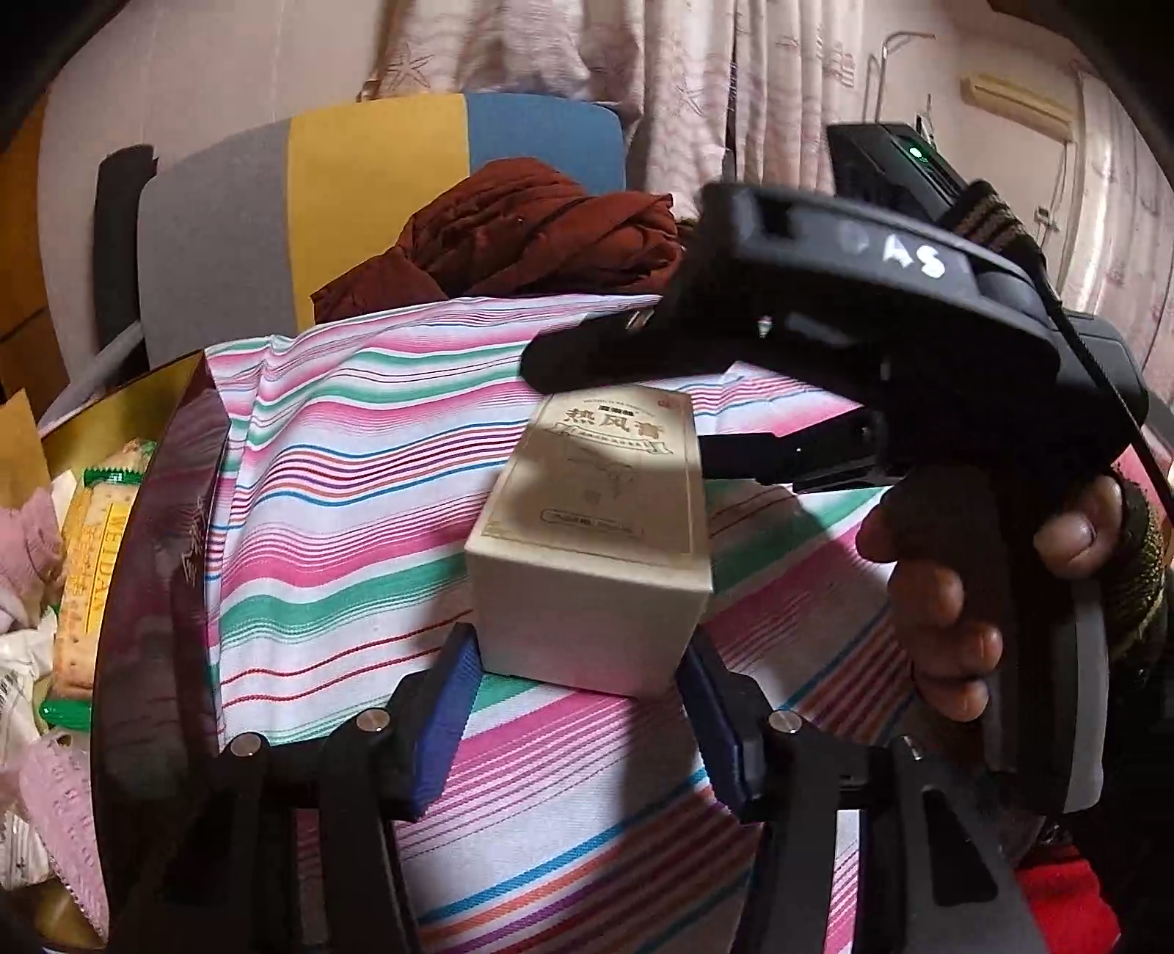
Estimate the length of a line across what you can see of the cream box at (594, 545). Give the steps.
Real size: about 5.2 cm
Edges: (466, 557), (707, 535)
Size in the image = sqrt((707 - 466)^2 + (557 - 535)^2) = 242 px
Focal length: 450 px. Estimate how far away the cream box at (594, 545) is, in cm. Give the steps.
Distance from the camera = focal length * real size / size in the image = 450 * 5.2 / 242 = 9.7 cm
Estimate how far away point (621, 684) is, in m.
0.112
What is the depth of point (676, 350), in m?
0.086
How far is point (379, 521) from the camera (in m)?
0.159
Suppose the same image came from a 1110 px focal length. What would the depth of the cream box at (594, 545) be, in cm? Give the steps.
Distance from the camera = focal length * real size / size in the image = 1110 * 5.2 / 242 = 23.9 cm
